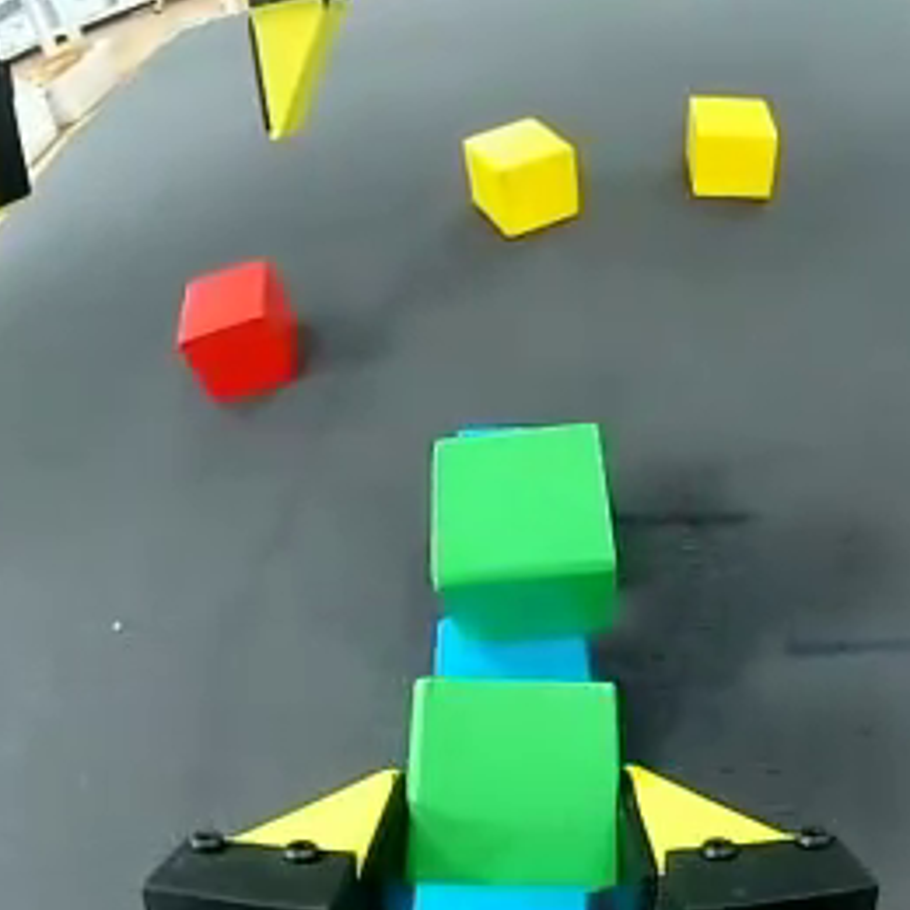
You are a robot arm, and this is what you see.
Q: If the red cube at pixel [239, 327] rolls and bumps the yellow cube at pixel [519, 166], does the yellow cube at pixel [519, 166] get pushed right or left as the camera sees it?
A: right
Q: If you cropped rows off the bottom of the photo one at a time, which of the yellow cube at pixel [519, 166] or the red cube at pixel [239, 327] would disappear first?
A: the red cube
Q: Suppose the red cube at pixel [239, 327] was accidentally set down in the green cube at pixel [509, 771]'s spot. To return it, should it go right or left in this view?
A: left
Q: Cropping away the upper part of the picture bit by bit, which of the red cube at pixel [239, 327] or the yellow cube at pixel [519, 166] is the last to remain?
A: the red cube
